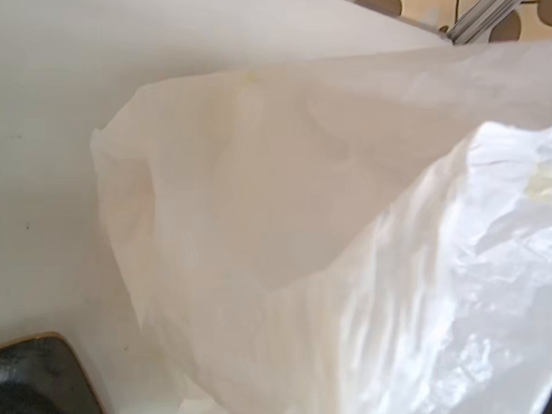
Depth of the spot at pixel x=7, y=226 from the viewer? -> 27.3 cm
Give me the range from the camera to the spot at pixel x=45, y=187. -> 29.3 cm
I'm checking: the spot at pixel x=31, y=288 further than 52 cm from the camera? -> no
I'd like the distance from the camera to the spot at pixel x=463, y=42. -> 71.9 cm
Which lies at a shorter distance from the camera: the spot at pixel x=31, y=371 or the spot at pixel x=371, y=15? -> the spot at pixel x=31, y=371
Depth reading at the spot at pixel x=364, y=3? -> 62.7 cm
